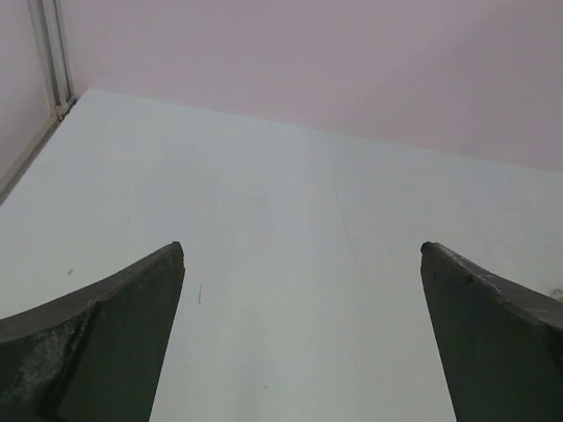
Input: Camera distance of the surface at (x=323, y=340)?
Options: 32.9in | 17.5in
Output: 17.5in
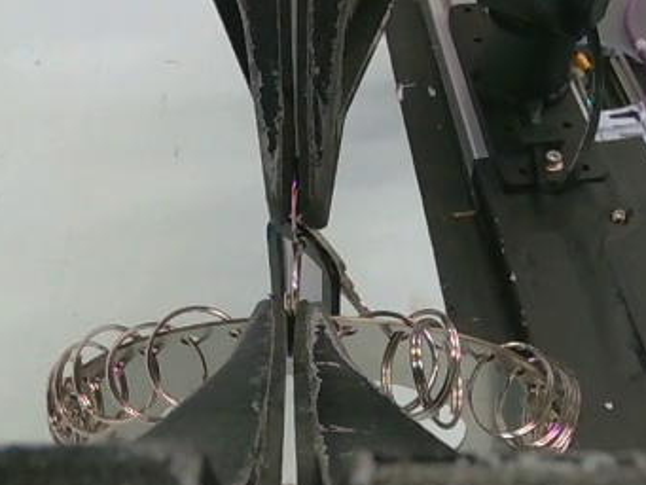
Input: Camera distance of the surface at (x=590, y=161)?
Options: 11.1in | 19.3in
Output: 19.3in
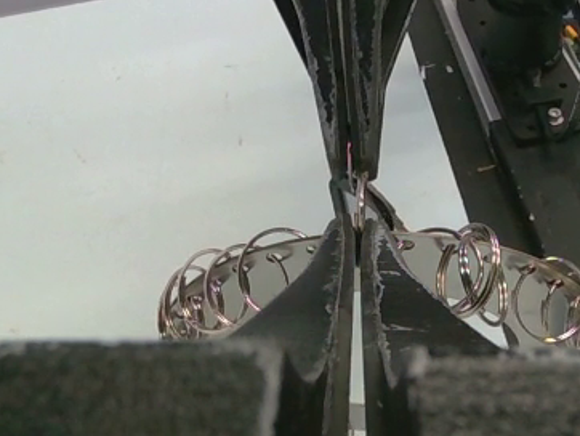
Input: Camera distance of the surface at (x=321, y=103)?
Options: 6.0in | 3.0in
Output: 6.0in
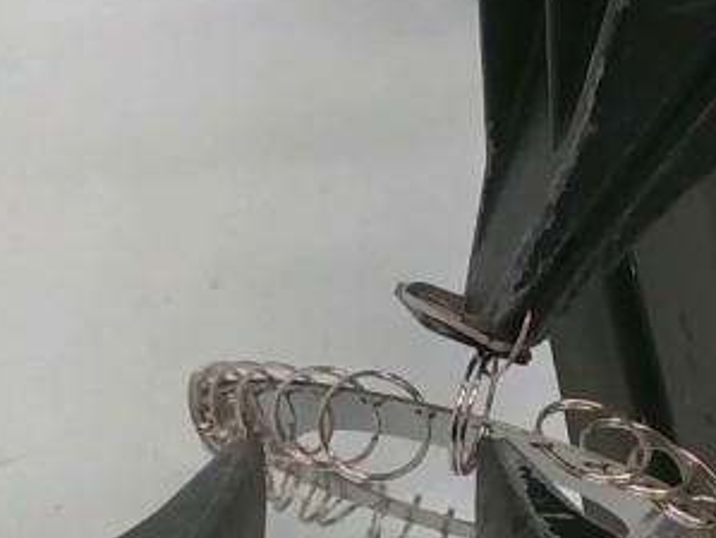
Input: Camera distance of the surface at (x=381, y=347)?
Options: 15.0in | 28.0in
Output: 15.0in
